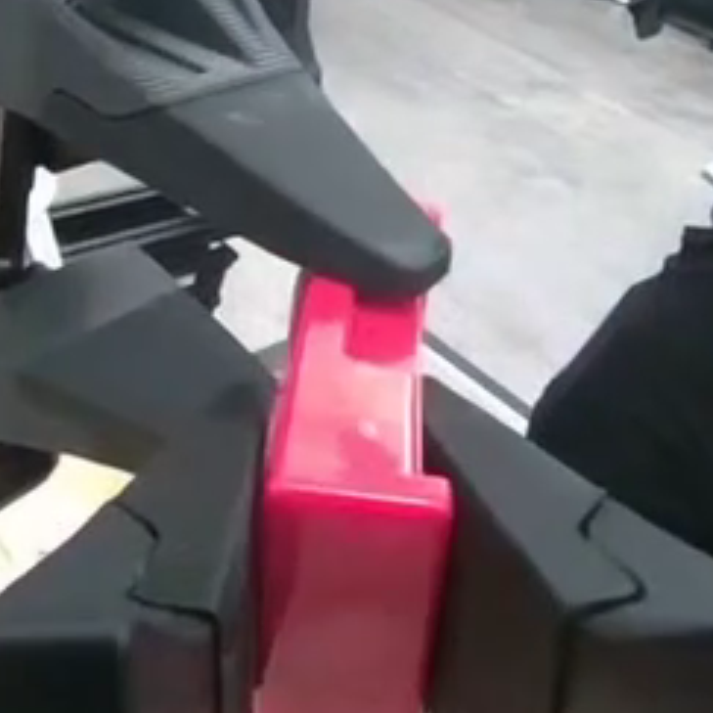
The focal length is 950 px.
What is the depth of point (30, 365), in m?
0.141
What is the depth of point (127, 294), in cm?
15.9
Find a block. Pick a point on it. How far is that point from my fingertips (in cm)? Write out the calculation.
Where the fingertips would meet: at (334, 424), depth: about 11.0 cm
Block: at (350, 491), depth: about 7.4 cm
Ahead = object depth - fingertip depth = 7.4 - 11.0 = -3.6 cm
Right of the fingertips: about -0.2 cm
Down from the fingertips: about -0.1 cm
Straight-line distance = sqrt(ahead^2 + right^2 + down^2) = sqrt((-3.6)^2 + (-0.2)^2 + (-0.1)^2) = 3.6 cm
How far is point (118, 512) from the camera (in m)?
0.072
